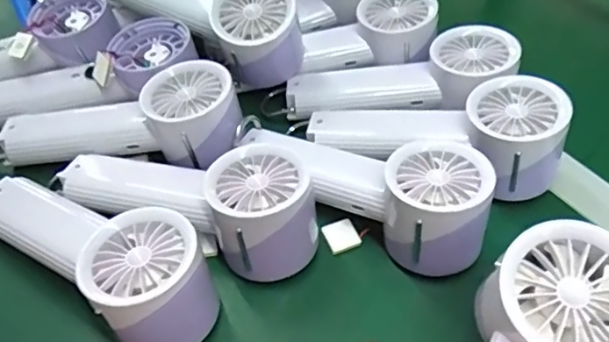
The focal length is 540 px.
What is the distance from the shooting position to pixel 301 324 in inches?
13.27

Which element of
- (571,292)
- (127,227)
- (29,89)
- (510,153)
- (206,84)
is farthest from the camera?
(29,89)

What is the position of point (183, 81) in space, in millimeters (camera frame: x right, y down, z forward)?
(-85, -63, 380)

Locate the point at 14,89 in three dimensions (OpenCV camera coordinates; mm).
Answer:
(-228, -64, 425)

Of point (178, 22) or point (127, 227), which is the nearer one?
point (127, 227)

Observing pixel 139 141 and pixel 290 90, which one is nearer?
pixel 139 141

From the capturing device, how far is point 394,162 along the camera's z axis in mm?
329

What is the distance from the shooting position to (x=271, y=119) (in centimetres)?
43.2

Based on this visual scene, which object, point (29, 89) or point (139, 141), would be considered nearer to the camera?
point (139, 141)

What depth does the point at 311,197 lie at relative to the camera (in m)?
0.33

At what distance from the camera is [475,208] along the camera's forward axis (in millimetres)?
302

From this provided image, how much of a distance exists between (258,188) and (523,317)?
155 mm

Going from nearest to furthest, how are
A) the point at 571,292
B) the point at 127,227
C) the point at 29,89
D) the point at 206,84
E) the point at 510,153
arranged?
1. the point at 571,292
2. the point at 127,227
3. the point at 510,153
4. the point at 206,84
5. the point at 29,89

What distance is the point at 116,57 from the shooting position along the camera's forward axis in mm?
403

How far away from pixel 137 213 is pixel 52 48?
199mm

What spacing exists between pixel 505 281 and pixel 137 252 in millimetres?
184

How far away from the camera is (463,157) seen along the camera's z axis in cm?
33.0

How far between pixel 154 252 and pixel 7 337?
17.7 cm

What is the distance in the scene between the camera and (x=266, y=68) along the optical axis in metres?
0.41

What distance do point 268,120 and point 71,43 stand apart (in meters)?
0.16

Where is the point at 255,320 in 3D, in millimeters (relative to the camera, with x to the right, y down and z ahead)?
(-30, 92, 332)

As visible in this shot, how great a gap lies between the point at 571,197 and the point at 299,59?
225 mm

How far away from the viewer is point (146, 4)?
1.638 ft
